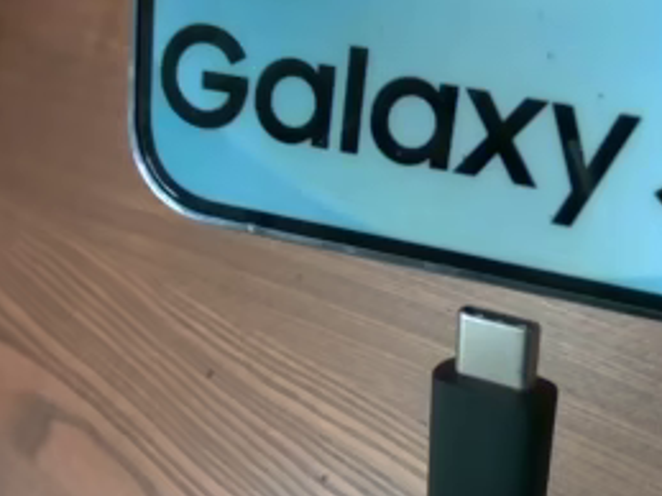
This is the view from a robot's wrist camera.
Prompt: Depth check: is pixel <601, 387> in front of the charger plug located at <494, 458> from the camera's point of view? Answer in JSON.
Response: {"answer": false}

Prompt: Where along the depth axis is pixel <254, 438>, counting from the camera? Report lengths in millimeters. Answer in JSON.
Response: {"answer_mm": 448}

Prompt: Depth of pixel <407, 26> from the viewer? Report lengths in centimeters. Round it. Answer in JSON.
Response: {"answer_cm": 7}

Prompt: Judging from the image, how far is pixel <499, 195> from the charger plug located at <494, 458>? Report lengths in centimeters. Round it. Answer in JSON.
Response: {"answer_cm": 3}

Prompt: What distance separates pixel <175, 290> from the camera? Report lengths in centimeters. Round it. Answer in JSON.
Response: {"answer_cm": 51}

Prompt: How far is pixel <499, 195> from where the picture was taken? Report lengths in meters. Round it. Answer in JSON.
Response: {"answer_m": 0.07}

